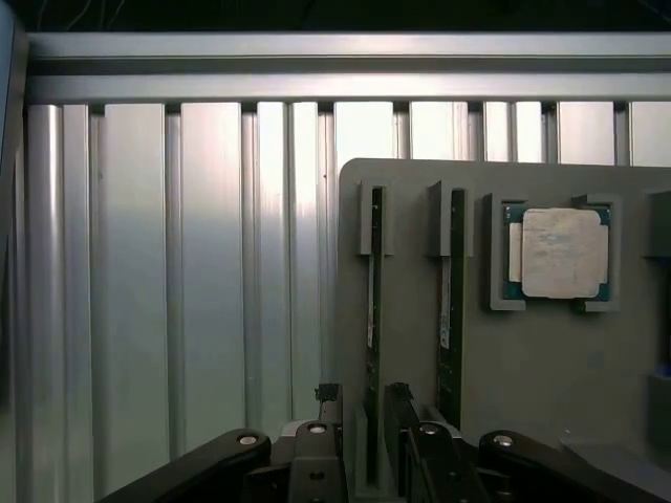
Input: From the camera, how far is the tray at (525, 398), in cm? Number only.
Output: 20.9
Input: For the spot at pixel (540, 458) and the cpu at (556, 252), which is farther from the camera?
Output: cpu at (556, 252)
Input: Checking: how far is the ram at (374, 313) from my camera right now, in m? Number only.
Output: 0.192
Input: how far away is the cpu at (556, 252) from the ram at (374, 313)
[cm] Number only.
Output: 9.2
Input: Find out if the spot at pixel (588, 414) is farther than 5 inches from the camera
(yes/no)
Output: yes
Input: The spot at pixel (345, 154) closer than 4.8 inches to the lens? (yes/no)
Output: no
